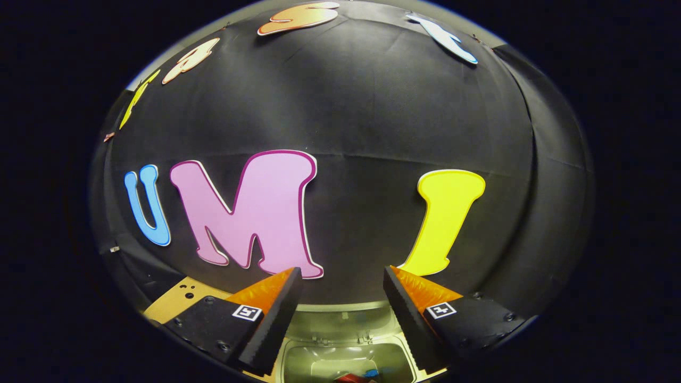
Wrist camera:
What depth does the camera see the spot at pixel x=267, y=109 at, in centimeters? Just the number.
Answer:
22.6
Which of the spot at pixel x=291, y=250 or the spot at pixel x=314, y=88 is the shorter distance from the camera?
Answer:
spot at pixel x=314, y=88
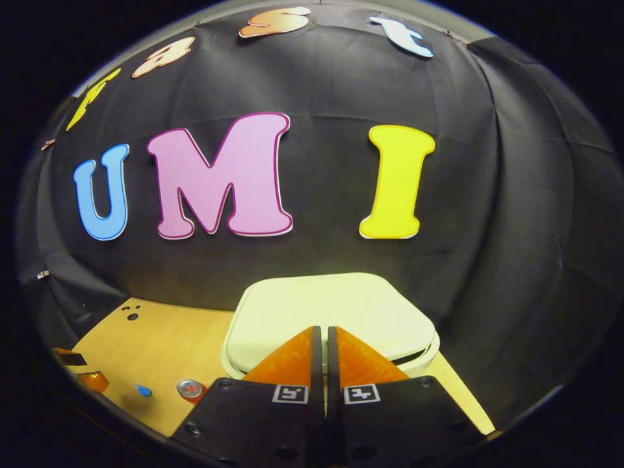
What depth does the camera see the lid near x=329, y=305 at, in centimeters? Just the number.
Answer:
22.2
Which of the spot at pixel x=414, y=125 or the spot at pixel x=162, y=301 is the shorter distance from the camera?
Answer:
spot at pixel x=414, y=125
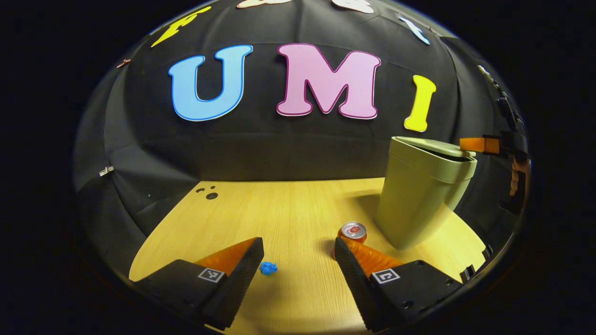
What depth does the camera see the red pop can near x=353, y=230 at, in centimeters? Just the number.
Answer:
27.1
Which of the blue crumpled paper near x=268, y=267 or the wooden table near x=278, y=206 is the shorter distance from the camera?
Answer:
blue crumpled paper
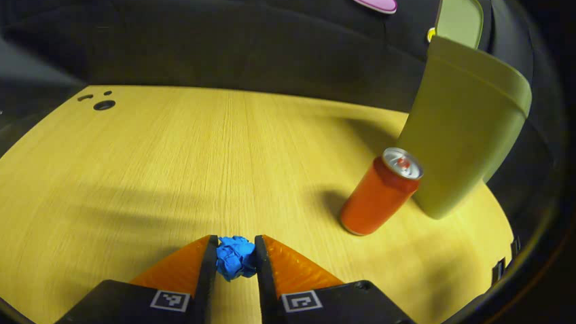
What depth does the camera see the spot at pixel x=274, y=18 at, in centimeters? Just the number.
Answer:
35.9
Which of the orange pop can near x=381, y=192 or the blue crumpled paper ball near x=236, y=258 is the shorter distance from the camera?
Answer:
blue crumpled paper ball
